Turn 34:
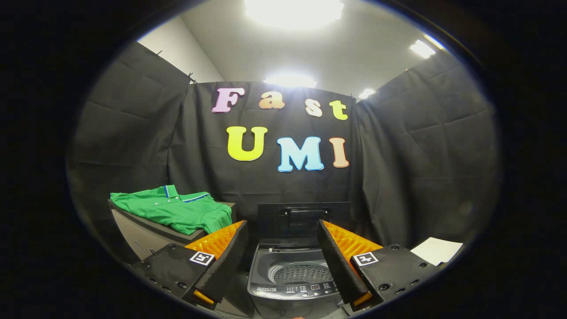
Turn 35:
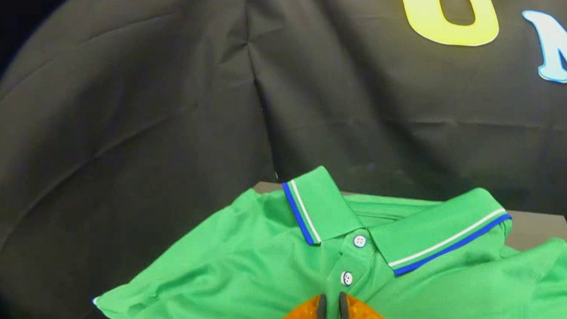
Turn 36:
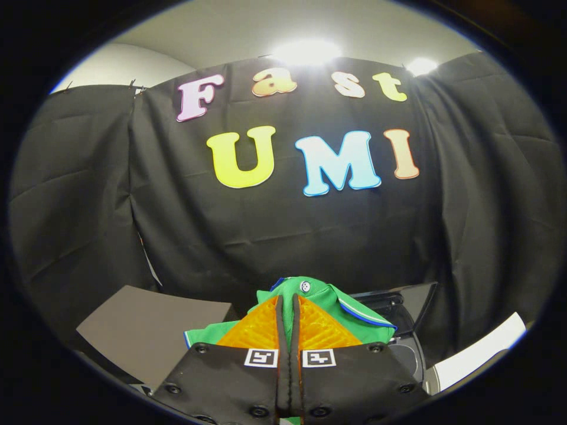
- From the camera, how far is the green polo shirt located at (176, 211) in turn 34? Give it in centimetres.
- Approximately 26.9 centimeters.
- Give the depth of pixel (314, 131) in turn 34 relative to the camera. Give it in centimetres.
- Close to 121.8 centimeters.
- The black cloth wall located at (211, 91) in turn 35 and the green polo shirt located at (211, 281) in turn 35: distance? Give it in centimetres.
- Best guess: 59.6 centimeters.
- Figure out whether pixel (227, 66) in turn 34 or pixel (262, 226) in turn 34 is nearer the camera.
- Should be pixel (262, 226) in turn 34.
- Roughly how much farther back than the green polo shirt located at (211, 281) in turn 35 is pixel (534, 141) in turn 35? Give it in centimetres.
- Pixel (534, 141) in turn 35 is 28.9 centimeters farther back.
